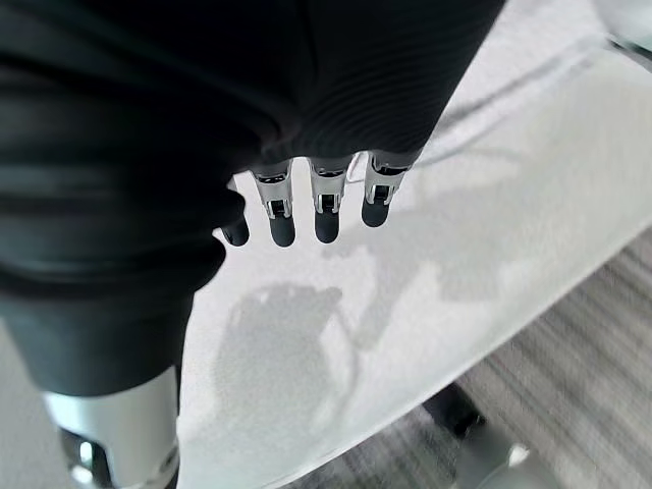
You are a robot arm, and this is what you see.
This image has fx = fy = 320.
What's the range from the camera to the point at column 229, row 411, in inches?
Looks like 8.1 inches.

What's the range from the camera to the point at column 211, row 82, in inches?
Looks like 2.0 inches.

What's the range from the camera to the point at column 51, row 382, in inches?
Looks like 2.4 inches.

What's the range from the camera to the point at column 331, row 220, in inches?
Looks like 6.5 inches.

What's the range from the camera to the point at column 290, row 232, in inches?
Looks like 6.7 inches.

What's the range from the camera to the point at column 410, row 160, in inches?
Looks like 4.1 inches.

